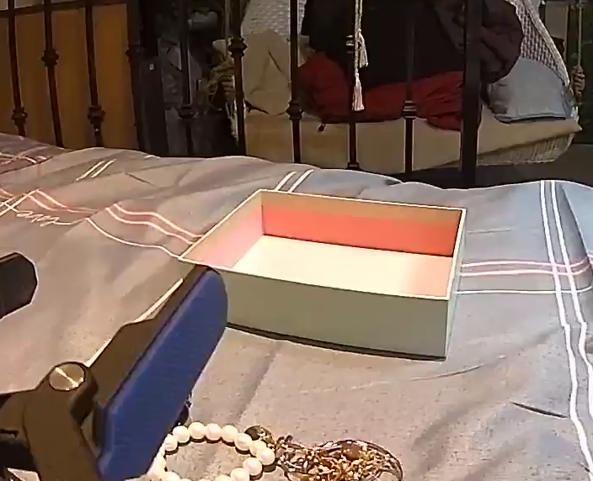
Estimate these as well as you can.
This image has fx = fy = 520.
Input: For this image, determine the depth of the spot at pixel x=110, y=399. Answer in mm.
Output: Approximately 80 millimeters.
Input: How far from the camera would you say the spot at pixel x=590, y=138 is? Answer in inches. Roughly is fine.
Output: Approximately 85 inches.
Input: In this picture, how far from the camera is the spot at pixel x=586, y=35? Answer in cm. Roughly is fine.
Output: Approximately 199 centimeters.
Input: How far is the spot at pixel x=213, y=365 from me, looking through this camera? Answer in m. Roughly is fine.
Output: Approximately 0.34 meters.
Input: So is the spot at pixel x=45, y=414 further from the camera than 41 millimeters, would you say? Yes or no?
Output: Yes.
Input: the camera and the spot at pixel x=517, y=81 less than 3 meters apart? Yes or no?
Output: Yes.
